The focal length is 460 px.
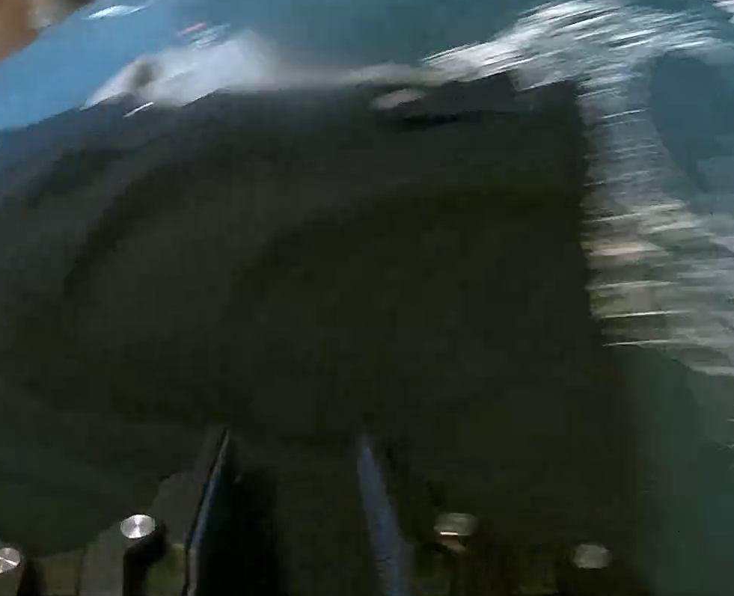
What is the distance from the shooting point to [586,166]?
0.18 metres

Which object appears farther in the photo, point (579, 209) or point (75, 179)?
point (75, 179)

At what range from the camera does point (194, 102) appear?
27.7 cm

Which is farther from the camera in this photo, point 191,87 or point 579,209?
point 191,87

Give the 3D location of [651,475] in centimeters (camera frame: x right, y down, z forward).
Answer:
(8.8, 5.1, 11.2)

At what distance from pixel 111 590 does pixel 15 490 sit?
106 mm

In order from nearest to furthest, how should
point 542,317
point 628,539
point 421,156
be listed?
point 628,539 → point 542,317 → point 421,156

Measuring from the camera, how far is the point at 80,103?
331 mm

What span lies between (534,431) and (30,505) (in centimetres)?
16.6

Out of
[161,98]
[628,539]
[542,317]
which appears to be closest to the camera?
[628,539]

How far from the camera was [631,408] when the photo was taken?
0.12 metres

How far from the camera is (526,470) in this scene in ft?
0.39

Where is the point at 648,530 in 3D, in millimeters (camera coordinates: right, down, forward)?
(84, 64, 102)

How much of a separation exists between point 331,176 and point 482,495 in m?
0.15

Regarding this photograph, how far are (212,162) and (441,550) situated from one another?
0.696ft

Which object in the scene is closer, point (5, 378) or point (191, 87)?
point (5, 378)

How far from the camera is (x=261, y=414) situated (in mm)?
133

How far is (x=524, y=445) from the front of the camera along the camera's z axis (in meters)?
0.12

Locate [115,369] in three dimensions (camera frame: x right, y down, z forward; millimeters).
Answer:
(-90, 26, 147)

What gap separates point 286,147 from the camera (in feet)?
0.73

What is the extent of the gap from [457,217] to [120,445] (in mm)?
148

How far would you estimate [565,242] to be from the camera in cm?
16.2

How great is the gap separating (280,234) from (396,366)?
0.242 feet
